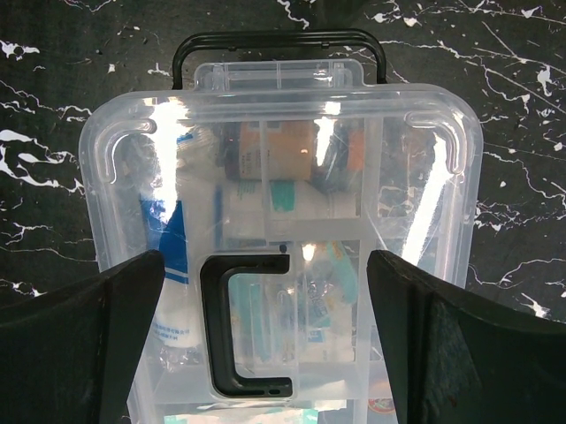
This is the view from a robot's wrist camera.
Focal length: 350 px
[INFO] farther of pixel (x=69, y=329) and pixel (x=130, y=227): pixel (x=130, y=227)
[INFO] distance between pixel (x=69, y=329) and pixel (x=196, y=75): 10.2cm
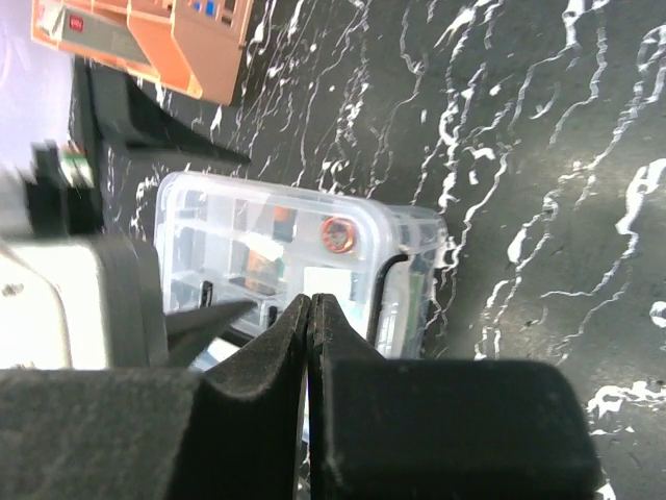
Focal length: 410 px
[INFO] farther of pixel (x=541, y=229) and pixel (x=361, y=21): pixel (x=361, y=21)
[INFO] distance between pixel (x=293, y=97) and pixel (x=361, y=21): 9.9cm
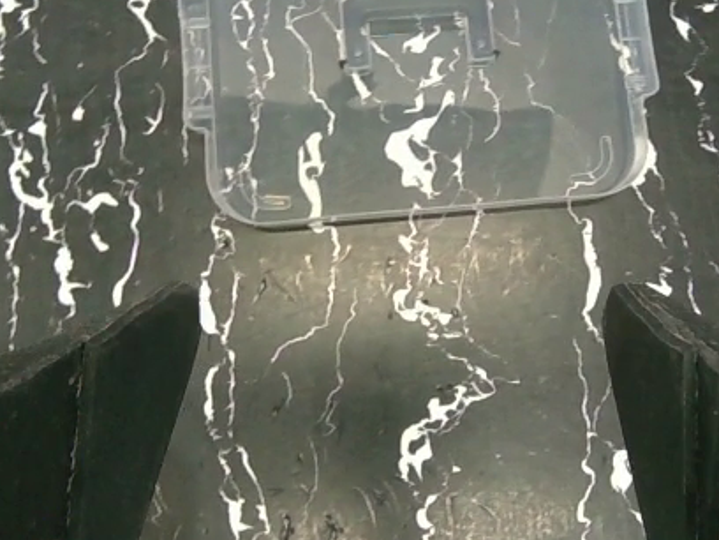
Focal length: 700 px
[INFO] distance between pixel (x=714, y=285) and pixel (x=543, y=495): 14.2cm
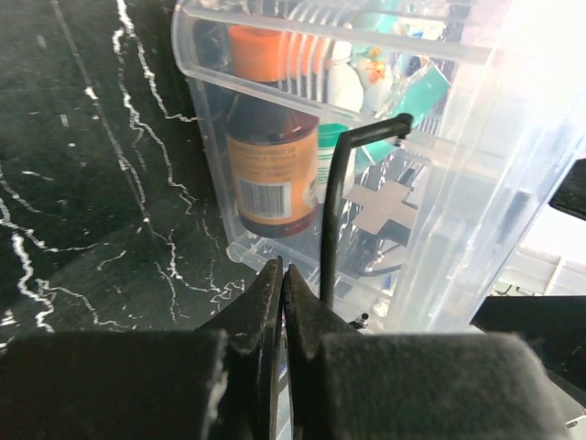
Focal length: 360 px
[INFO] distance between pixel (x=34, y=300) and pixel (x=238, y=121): 10.3cm
